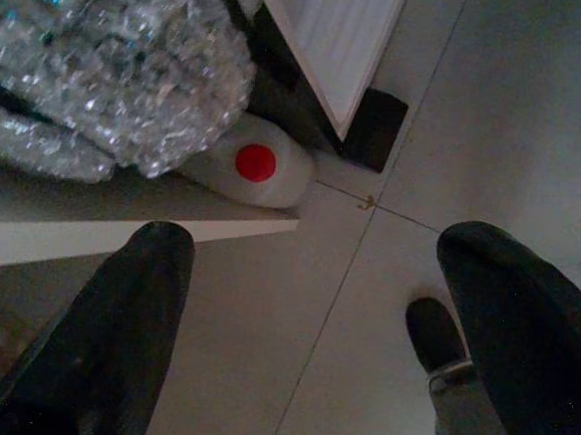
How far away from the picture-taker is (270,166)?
0.502 metres

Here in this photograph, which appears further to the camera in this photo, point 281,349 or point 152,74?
point 281,349

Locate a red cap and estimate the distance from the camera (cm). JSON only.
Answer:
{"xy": [255, 161], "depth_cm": 49.0}

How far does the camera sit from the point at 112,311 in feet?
0.212

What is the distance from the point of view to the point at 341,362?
66.3cm

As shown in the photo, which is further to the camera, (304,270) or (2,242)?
(304,270)

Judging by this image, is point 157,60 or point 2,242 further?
point 2,242

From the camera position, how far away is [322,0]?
58.0 cm

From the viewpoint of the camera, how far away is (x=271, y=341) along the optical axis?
27.28 inches

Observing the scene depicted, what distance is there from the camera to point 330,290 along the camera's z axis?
2.200 feet

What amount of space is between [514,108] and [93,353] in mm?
685

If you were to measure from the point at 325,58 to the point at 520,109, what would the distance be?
304 millimetres

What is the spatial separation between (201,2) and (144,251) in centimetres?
10.9

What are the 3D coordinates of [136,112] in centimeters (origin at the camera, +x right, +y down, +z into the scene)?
(-5.7, -3.8, 14.9)

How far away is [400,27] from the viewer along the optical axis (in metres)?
0.640

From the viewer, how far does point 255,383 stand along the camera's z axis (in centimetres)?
69.9

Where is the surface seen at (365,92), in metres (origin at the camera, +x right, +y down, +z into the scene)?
(0.115, -0.194, 0.627)

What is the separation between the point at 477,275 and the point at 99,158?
13.9 cm
